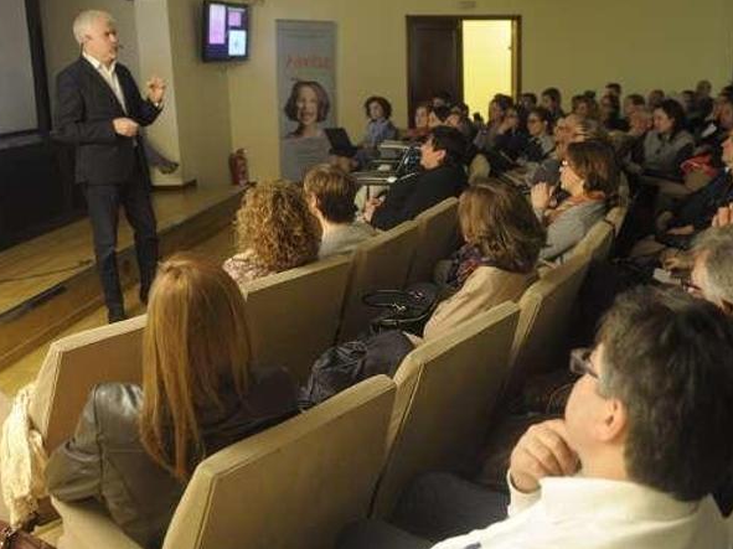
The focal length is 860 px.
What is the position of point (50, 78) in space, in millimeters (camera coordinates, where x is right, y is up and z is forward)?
(-3132, 1945, 8666)

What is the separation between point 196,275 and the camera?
1.65m

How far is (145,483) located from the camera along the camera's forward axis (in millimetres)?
1729

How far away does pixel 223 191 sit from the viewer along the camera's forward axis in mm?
8929

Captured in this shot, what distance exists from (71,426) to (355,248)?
1277 millimetres

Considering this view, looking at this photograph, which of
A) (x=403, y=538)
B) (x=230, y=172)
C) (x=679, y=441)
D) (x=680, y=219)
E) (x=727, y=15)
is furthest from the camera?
(x=727, y=15)

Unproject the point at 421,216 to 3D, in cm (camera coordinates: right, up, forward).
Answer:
(25, 27, 391)

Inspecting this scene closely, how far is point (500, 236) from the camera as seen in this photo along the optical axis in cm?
265

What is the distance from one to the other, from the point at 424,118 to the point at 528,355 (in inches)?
246

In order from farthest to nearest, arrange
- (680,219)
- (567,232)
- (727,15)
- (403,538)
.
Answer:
(727,15)
(680,219)
(567,232)
(403,538)

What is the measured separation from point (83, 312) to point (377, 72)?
244 inches

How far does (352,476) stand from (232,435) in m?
0.25

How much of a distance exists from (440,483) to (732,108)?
6.61 m

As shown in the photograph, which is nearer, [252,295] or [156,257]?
[252,295]

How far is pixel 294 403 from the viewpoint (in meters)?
1.75

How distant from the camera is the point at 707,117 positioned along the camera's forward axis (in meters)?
8.69

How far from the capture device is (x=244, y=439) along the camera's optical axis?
5.15 ft

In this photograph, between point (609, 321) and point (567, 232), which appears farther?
point (567, 232)

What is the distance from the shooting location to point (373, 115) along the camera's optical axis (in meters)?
9.17

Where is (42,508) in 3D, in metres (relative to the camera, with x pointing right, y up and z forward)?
(-1.00, -0.72, 2.71)

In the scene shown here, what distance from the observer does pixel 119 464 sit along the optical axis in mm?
1688

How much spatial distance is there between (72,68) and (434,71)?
6.98 m

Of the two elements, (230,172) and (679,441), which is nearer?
(679,441)
